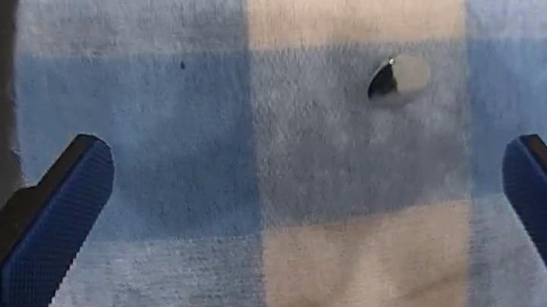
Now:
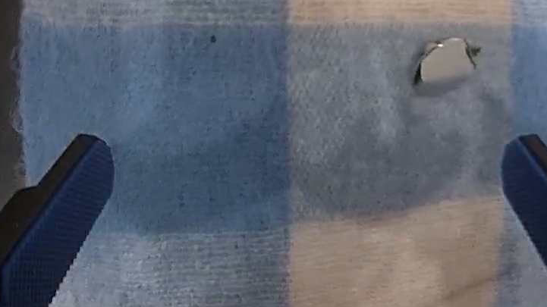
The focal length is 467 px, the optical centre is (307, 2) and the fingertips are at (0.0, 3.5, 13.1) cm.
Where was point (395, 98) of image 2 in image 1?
[353, 112]
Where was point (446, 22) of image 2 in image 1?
[400, 39]
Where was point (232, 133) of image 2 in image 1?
[204, 149]
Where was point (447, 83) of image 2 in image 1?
[403, 96]
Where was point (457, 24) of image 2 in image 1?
[412, 41]
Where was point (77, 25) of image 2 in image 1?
[63, 58]
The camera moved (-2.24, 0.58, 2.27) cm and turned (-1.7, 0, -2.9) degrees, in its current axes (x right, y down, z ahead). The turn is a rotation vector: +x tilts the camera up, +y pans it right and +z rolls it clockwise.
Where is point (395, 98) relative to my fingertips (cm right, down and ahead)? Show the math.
Match in image 1: (353, 112)
Lens distortion: small
With the camera's turn undone = (353, 112) rotated by (1.7, 0, 2.9) degrees = (347, 100)
Parallax in x = 347 - 395 = -48 px
Pixels from centre = 347 - 307 = 40 px
Depth = (focal length × move right - pixels from centre × move ahead) / parallax = (467 × (-2.24) - 40 × 2.27) / (-48) = (-1046.08 - 90.8) / (-48) = -1136.88 / (-48) = 23.7 cm
Right of the camera ≈ 4.6 cm
Down from the camera ≈ 5.1 cm
Offset = (right, down, depth) - fingertips = (4.6, 5.1, 23.7) - (0.0, 3.5, 13.1) = (4.6, 1.6, 10.6) cm
Between the fingers? no
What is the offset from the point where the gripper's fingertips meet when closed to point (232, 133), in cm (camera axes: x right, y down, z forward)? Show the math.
Match in image 1: (204, 149)
Lens distortion: too large to triangulate
Depth ≈ 20.9 cm
Right of the camera ≈ -3.5 cm
Down from the camera ≈ 6.1 cm
Offset = (right, down, depth) - fingertips = (-3.5, 6.1, 20.9) - (0.0, 3.5, 13.1) = (-3.5, 2.6, 7.8) cm
Between the fingers? no
